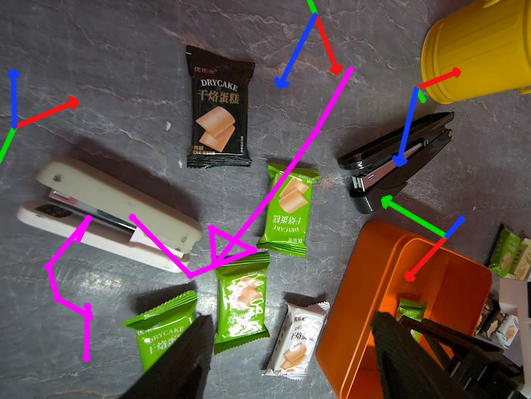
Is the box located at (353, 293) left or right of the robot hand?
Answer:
Right
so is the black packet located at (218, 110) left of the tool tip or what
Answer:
Yes
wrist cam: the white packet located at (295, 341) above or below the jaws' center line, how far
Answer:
Down 150 mm
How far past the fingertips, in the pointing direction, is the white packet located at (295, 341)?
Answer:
88 mm
